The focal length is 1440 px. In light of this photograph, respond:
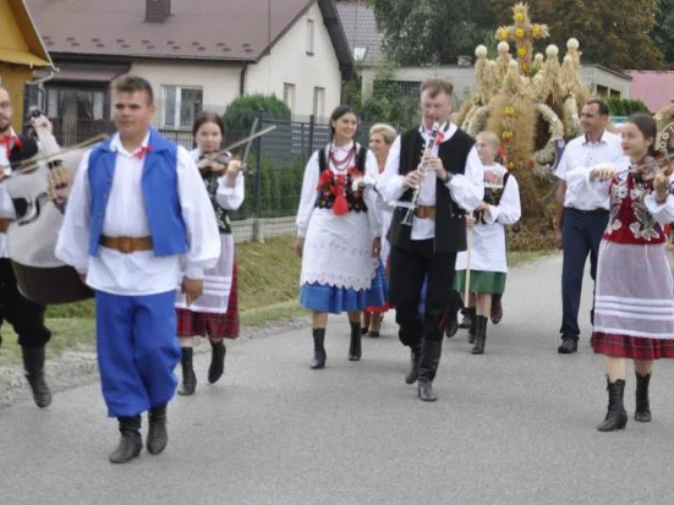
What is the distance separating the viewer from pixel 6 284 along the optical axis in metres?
8.59

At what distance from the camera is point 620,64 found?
58584 mm

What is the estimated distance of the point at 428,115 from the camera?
9.45 m

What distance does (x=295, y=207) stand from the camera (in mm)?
23382

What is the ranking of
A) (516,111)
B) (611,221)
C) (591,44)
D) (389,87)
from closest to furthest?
(611,221), (516,111), (389,87), (591,44)

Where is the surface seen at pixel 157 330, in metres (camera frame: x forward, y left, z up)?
(7.44, 0.92, -0.40)

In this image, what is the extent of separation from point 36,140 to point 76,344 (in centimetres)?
300

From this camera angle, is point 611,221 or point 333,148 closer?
point 611,221

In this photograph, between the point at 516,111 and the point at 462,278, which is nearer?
the point at 462,278

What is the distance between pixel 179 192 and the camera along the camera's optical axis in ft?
24.3

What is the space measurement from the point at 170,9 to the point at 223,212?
1325 inches

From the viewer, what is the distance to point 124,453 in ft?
24.2

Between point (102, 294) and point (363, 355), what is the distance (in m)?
4.52

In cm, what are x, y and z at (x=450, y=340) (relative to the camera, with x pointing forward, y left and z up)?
(1294, -102, -79)

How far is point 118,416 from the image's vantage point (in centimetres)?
740

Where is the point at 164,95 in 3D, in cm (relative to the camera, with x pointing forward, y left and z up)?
(4023, 480, 436)

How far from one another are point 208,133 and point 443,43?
52.1 m

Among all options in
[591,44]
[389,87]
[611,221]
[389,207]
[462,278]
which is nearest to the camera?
[611,221]

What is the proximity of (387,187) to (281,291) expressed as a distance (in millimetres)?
10456

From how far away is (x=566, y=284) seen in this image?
12233mm

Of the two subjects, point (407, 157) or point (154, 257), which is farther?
point (407, 157)

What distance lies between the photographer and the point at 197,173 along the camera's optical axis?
24.6 feet

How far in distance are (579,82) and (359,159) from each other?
14067 millimetres
